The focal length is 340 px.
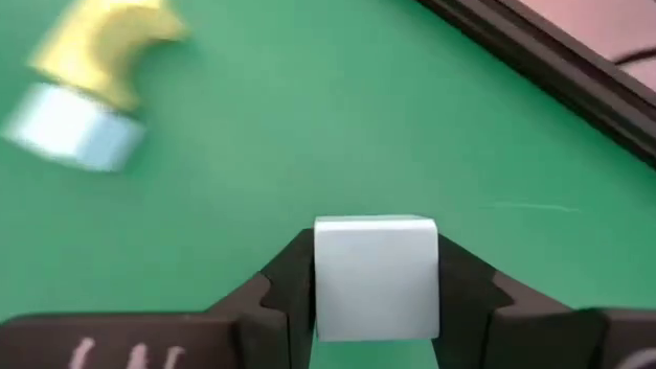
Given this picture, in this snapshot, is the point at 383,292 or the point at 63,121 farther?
the point at 63,121

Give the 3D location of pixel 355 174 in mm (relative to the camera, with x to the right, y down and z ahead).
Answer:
(14, -5, 172)

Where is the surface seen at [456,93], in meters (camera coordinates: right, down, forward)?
(0.068, -0.048, 0.177)

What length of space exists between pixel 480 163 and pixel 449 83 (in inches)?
1.82

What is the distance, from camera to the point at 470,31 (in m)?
0.179

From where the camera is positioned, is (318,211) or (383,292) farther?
(318,211)

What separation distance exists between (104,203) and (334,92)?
0.135 m

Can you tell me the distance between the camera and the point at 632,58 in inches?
6.86

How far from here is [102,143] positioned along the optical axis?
159 mm

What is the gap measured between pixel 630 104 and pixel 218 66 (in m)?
0.209

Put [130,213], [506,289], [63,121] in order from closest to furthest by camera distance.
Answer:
[506,289] → [63,121] → [130,213]

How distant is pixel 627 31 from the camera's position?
6.98 inches

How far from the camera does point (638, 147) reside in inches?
6.32

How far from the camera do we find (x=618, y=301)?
153 mm

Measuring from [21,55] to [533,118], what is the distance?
289 mm

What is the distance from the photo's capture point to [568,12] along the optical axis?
0.596 ft

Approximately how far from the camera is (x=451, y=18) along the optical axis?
18.1 cm

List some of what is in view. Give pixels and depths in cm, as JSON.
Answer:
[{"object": "pale mint block", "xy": [375, 276], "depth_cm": 8.2}, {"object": "yellow block", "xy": [108, 37], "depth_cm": 16.6}]
